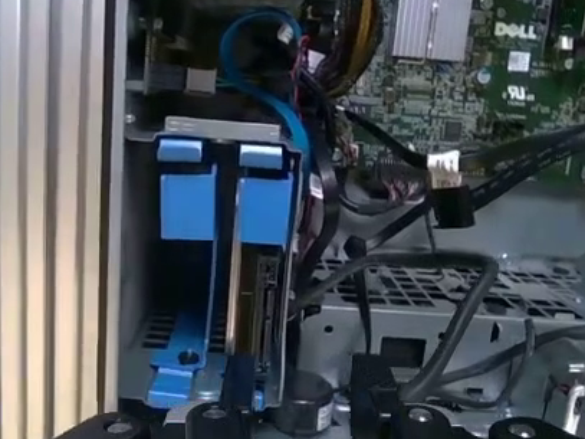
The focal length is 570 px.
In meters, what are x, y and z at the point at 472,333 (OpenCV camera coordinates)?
(0.094, 0.060, 0.307)

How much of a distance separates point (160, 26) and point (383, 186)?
183 mm

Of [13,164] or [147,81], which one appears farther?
[13,164]

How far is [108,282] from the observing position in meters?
0.213

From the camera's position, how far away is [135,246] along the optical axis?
25.9 cm

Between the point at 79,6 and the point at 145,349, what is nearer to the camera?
the point at 145,349

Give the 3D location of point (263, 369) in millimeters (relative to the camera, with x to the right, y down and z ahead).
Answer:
(-13, 64, 245)

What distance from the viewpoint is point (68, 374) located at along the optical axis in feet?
1.305

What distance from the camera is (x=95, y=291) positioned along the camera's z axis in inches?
15.10

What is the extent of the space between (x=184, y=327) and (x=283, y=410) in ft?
0.238

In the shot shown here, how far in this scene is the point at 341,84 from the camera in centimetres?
28.9

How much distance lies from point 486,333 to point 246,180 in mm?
166

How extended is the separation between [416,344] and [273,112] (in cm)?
14.5

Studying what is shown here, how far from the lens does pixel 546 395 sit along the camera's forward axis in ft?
0.899

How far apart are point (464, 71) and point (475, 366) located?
17.5cm

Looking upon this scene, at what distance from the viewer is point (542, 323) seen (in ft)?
0.962

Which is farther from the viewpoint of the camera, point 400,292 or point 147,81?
point 400,292

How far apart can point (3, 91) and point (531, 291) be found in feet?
1.153

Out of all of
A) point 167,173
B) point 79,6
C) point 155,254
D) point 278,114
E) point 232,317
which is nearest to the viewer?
point 167,173

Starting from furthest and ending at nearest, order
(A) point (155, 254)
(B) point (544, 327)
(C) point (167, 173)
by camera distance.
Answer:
(A) point (155, 254), (B) point (544, 327), (C) point (167, 173)

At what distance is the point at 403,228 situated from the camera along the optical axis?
36.1cm

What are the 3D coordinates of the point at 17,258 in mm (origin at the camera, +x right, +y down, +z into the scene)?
(-186, 26, 375)

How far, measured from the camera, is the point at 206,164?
0.726ft
